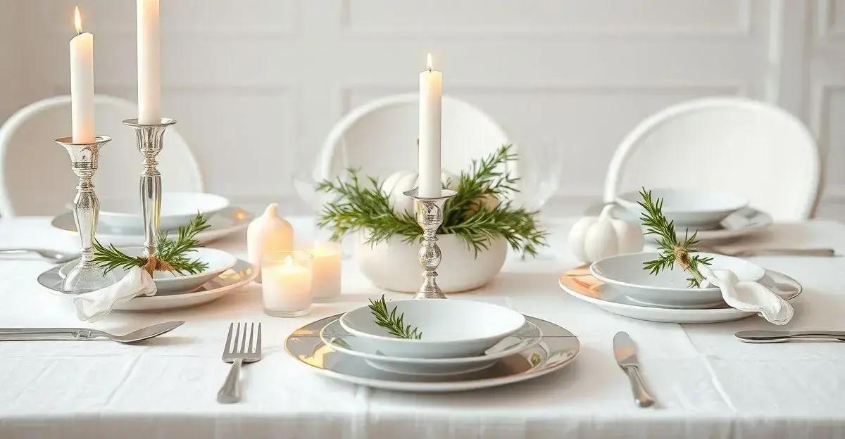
<question>Would you say the silver candlestick at (x=86, y=217) is behind the stacked plate at (x=438, y=347), depth-wise, from the camera's view? Reply YES or NO.</question>
<answer>YES</answer>
<question>Of the point at (x=619, y=236) and the silver rimmed plate at (x=485, y=377), which one is farther from the camera? Tell me briefly.</question>
<answer>The point at (x=619, y=236), I'd say.</answer>
<question>Distance from the white ceramic bowl at (x=438, y=328) to the silver candlestick at (x=86, y=217) in meters? Tell me briefly.</question>
<answer>Estimated: 0.51 m.</answer>
<question>What's the depth of the white ceramic bowl at (x=438, y=328) in this frame in meters? Tell me briefly.</question>
<answer>Around 1.61 m.</answer>
<question>Please determine how far apart the silver rimmed plate at (x=485, y=377) and the stacked plate at (x=438, y=347) are. Give it in meters. Tell me briefly.</question>
<answer>roughly 0.06 m</answer>
<question>Which sits further from the lens, the point at (x=480, y=357) or the point at (x=109, y=311)? Answer in a sentence.</question>
<answer>My answer is the point at (x=109, y=311).</answer>
<question>what is distance of the point at (x=654, y=358) to the camera
Give it in meters. Tell me briefly.</question>
<answer>Estimated at 1.61 m.</answer>
